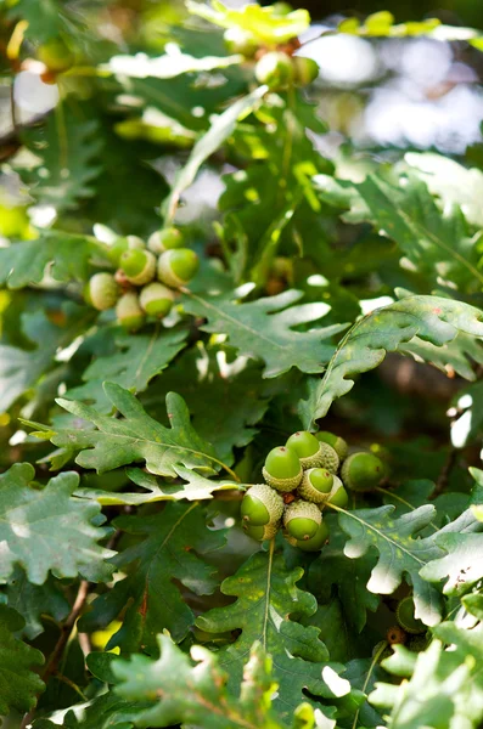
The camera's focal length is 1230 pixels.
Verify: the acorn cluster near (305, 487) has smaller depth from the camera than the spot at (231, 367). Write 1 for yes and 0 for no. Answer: 1
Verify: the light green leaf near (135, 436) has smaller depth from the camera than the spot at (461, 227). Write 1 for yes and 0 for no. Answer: 1
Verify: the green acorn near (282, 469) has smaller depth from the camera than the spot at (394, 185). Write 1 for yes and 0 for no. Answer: 1
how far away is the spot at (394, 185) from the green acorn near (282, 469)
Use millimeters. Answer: Around 191 mm
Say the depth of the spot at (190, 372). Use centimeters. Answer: Around 61.9 cm
